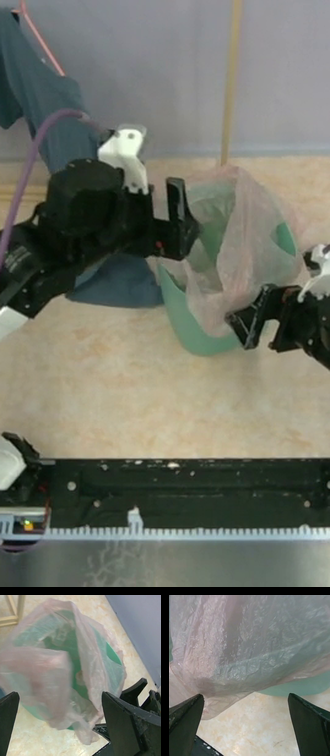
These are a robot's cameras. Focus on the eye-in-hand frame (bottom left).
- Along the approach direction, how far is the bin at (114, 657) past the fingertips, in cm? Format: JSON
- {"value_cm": 15.6}
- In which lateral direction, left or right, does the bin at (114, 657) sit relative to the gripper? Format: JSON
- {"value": "right"}
